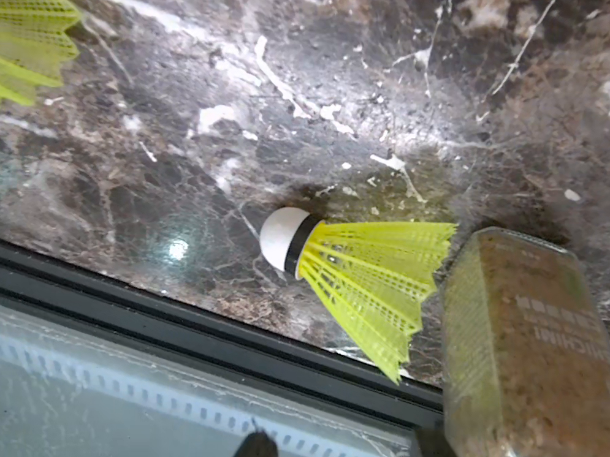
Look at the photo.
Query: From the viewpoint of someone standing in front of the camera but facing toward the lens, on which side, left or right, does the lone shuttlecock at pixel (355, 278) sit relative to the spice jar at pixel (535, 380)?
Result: right
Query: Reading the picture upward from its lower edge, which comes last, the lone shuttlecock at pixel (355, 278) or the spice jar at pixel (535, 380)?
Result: the lone shuttlecock
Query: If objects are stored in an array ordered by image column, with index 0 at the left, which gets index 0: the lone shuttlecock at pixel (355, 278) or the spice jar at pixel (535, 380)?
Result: the lone shuttlecock
